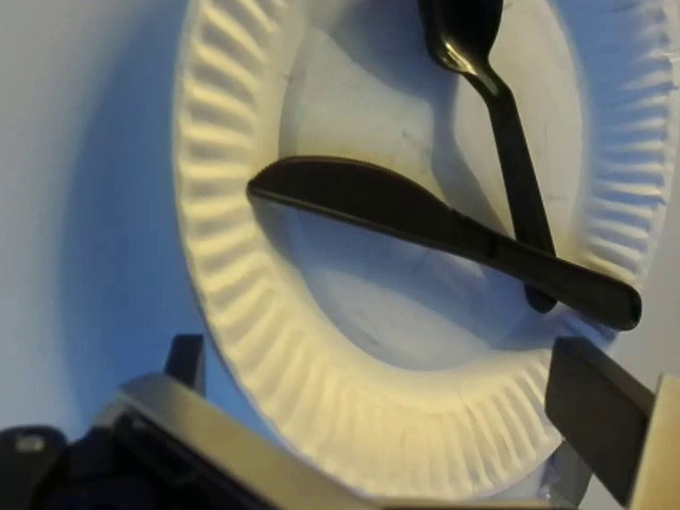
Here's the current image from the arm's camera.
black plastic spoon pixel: (508, 135)
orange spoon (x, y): Not visible
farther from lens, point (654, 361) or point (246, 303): Point (654, 361)
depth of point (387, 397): 0.196 meters
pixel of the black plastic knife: (454, 230)
